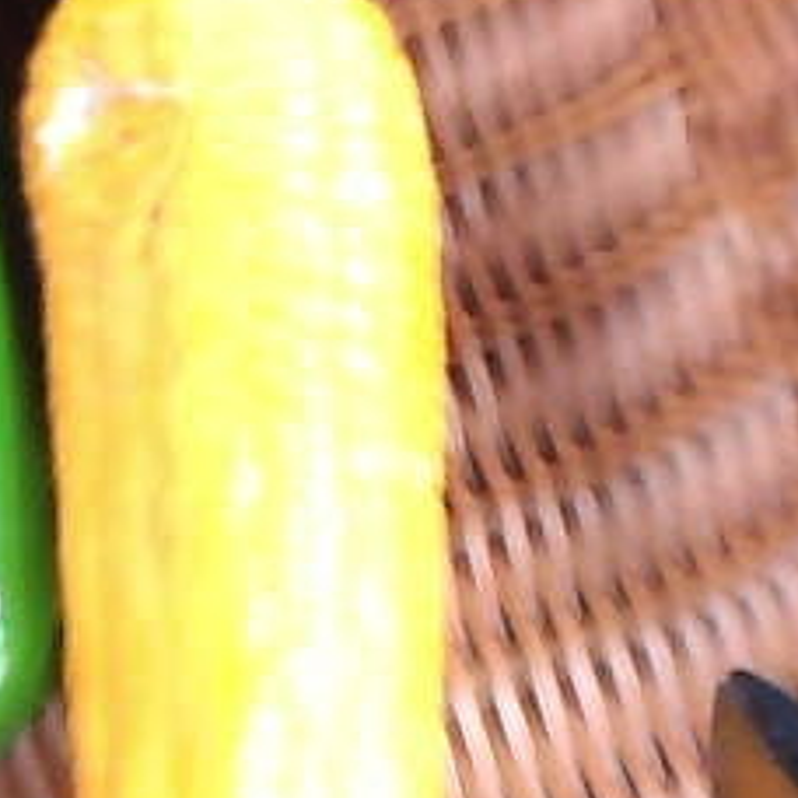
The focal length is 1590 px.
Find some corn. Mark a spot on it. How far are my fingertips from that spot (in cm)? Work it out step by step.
Where the fingertips would meet: pixel (287, 723), depth ≈ 12.3 cm
Corn: pixel (229, 173), depth ≈ 17.7 cm
Ahead = object depth - fingertip depth = 17.7 - 12.3 = 5.4 cm
Right of the fingertips ≈ -0.6 cm
Down from the fingertips ≈ -4.9 cm
Straight-line distance = √(ahead² + right² + down²) = √(5.4² + (-0.6)² + (-4.9)²) = 7.3 cm
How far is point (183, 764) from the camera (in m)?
0.166
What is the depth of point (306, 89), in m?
0.180
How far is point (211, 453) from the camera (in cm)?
17.2
